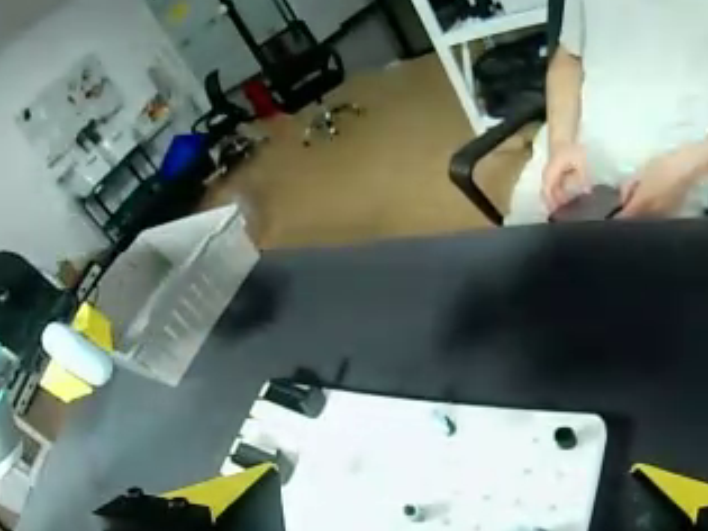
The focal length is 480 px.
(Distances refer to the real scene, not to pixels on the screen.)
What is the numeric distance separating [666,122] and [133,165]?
15.374ft

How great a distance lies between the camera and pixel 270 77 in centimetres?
332.7

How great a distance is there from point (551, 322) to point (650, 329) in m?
0.073

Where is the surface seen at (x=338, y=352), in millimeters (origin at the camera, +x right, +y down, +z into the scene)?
(-15, 77, 423)

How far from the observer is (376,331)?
0.414 m

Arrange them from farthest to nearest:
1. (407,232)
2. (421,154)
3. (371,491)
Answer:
1. (421,154)
2. (407,232)
3. (371,491)

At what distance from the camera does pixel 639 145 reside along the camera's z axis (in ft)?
2.185

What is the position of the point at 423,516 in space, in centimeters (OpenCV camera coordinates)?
(3.6, 15.0, 25.6)

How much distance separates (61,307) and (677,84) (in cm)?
86.1

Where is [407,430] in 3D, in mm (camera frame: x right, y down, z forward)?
(34, 113, 311)

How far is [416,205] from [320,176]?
101.7cm

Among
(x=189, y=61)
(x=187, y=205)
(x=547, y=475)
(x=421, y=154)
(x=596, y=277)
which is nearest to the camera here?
(x=547, y=475)

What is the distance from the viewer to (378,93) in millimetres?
3623

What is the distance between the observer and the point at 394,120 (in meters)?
3.023

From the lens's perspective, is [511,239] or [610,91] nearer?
[511,239]

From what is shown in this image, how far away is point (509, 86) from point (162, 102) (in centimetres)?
426.5

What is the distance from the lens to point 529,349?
1.022ft

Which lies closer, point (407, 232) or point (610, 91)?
point (610, 91)

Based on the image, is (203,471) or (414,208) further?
(414,208)

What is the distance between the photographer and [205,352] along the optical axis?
55.7 cm

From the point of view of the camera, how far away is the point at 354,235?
7.215ft

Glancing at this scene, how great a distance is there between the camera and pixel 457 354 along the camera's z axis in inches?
13.59

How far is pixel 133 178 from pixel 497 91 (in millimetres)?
3771
